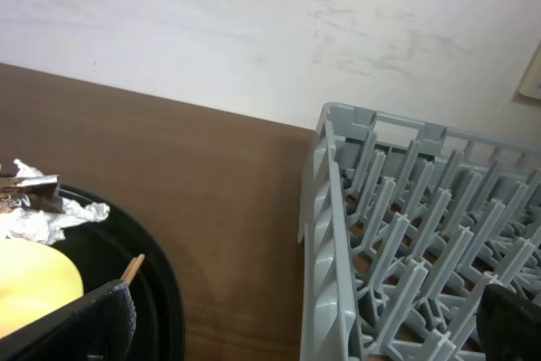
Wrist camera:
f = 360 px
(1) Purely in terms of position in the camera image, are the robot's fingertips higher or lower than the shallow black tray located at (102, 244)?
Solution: lower
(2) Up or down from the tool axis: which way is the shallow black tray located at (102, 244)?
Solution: down
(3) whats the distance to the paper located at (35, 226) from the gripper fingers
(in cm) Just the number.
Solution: 29.5
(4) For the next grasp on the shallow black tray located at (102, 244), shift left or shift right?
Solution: left
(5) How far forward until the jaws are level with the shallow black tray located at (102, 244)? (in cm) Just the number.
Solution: 18.0
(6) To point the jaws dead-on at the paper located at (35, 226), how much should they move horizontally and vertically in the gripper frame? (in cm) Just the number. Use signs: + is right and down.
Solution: -22.0, 9.3
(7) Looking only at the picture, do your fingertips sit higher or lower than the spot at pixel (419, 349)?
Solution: higher
